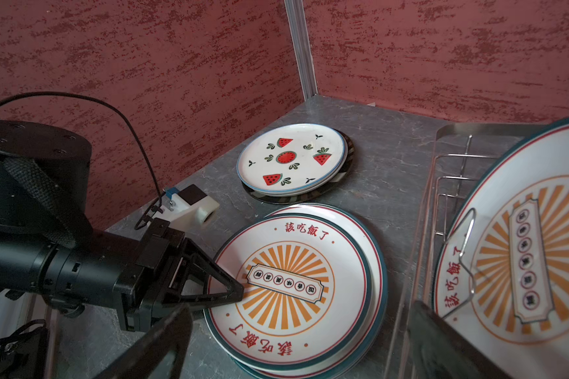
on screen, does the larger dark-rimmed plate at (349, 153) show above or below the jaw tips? In the frame, the larger dark-rimmed plate at (349, 153) is above the jaw tips.
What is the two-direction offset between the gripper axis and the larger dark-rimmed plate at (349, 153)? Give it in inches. The alignment correction needed for the larger dark-rimmed plate at (349, 153) in the gripper's own frame is 4.0 in to the right and 1.5 in down.
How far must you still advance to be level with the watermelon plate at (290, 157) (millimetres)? Looks like 353 mm.
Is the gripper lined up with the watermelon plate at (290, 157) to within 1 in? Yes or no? no
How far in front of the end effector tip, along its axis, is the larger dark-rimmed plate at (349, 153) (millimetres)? The larger dark-rimmed plate at (349, 153) is 328 mm ahead.
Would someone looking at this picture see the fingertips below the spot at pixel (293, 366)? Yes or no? No.
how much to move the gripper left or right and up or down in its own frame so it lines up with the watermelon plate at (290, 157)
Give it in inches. The sideways and vertical offset from the gripper's axis to the watermelon plate at (290, 157) is 0.3 in to the left and 2.1 in down.
